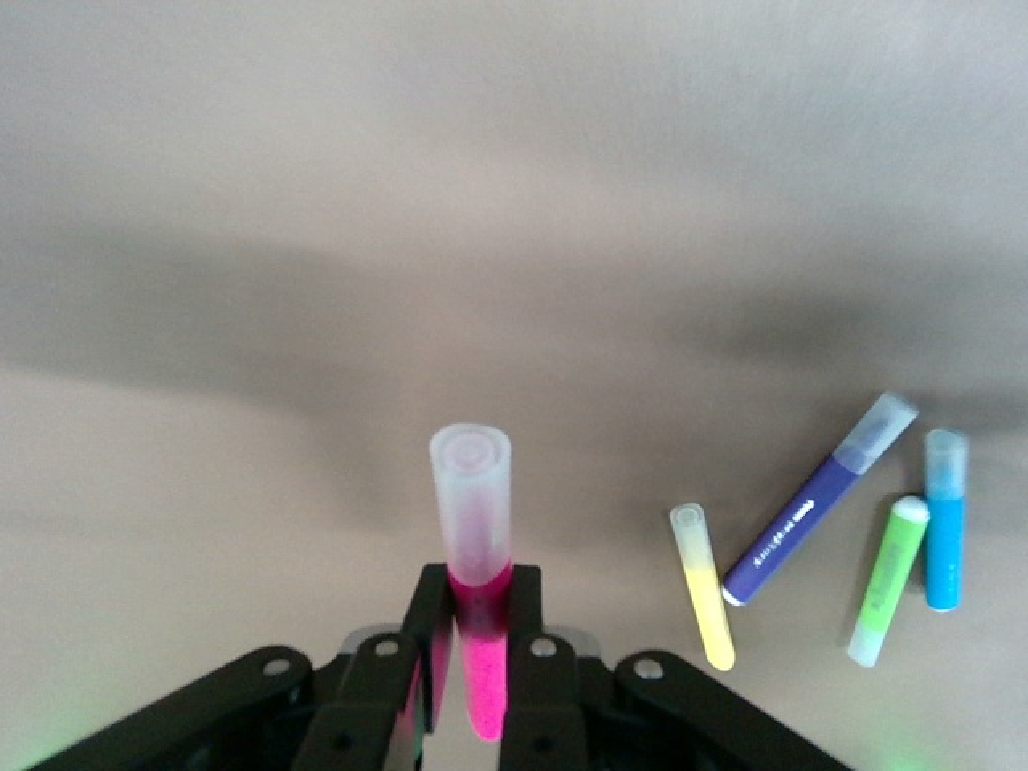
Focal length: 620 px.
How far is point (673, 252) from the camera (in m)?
0.219
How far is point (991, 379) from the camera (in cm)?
26.6
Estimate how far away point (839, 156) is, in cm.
20.5
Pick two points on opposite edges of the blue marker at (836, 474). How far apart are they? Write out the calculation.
True size ≈ 13.0 cm
Edge pixels: (726, 599), (903, 400)
Size in the image = √((903 − 726)² + (599 − 400)²) = 266 px
